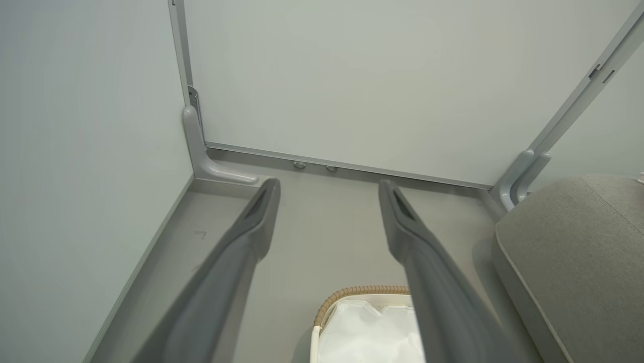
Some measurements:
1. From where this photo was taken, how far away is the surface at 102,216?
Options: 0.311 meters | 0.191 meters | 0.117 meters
0.311 meters
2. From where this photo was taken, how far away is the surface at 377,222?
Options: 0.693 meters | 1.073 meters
0.693 meters
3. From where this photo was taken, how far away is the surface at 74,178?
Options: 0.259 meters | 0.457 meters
0.259 meters
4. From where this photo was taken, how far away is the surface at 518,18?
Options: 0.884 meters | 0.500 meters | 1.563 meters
0.500 meters
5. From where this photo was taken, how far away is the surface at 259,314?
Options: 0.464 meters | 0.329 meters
0.464 meters
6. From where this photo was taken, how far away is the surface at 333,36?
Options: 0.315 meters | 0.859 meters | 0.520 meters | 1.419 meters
0.520 meters
